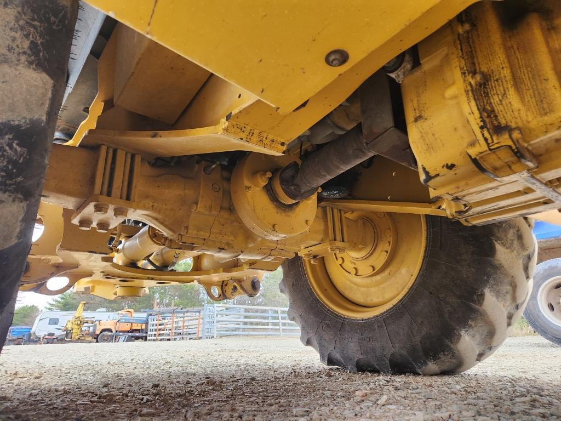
Q: Can you estimate how far the yellow wheel rim seen at (371, 266) is from the surface at (146, 68)?
A: 1.46m
Q: Can you estimate how far the surface at (486, 7) is from the large tractor tire seen at (415, 296)?
A: 1.26m
Q: Can you estimate how far the surface at (372, 328) is from the surface at (286, 229)?
A: 0.72m
Q: Checking: how far is the large tractor tire seen at (415, 296) from my camera right now?
A: 1.88m
Q: Can you tell how far the yellow wheel rim seen at (371, 266) is from the camera?
A: 2.16m
Q: am i right that the surface at (372, 328) is further from camera than the surface at (286, 229)
A: Yes
